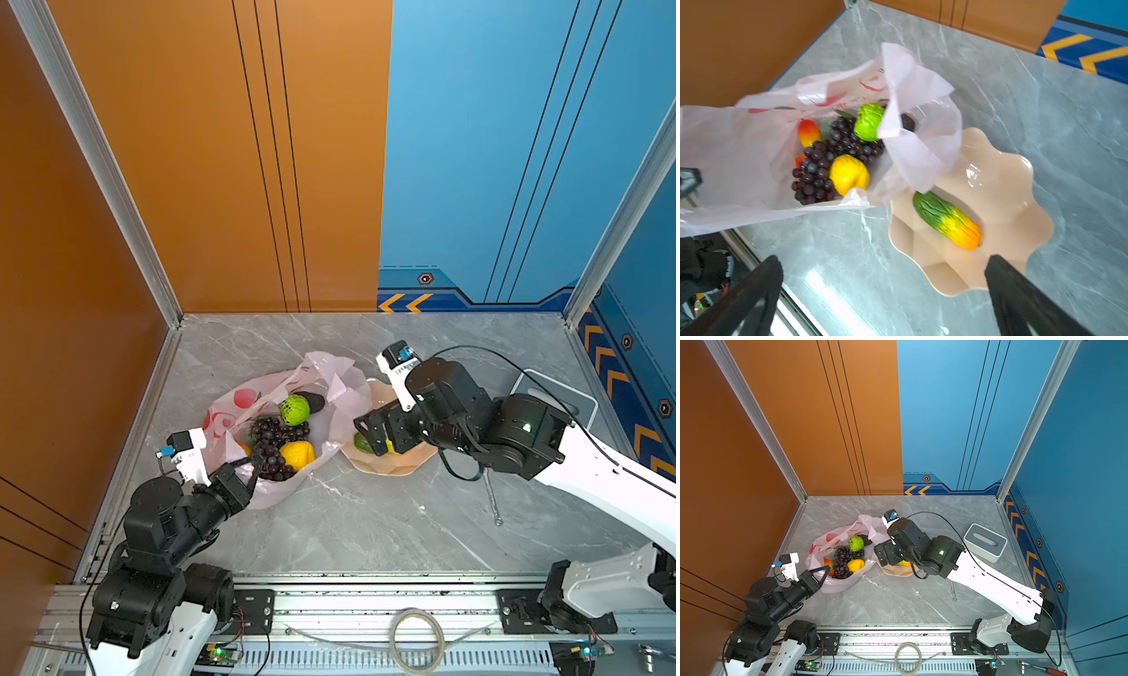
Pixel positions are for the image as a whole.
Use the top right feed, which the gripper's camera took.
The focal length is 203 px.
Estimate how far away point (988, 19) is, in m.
0.527
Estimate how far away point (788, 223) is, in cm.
42.0
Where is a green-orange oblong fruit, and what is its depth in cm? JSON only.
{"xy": [947, 220], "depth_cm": 32.9}
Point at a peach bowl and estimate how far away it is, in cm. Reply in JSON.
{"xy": [1005, 194], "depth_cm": 36.0}
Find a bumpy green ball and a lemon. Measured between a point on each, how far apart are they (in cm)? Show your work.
Bumpy green ball: at (868, 125), depth ≈ 37.4 cm
Lemon: at (848, 174), depth ≈ 36.9 cm
Offset in the image plane ≈ 9.1 cm
Depth offset = 37.4 − 36.9 = 0.5 cm
Total distance = √(offset in the image plane² + depth offset²) = √(9.1² + 0.5²) = 9.1 cm
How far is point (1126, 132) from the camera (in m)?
0.396
